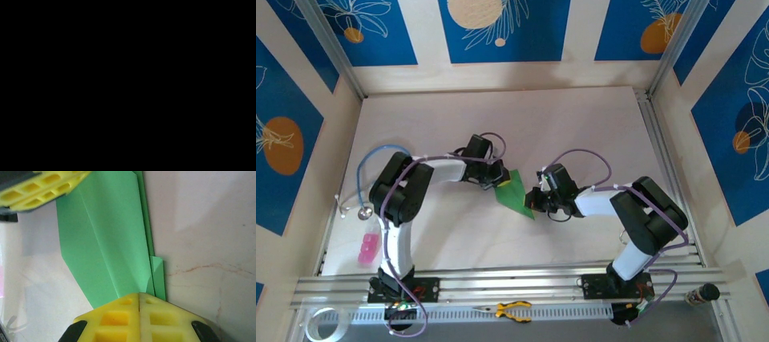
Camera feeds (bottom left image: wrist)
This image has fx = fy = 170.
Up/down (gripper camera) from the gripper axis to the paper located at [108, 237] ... up
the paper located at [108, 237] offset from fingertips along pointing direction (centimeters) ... 2.6
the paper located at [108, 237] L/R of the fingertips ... left
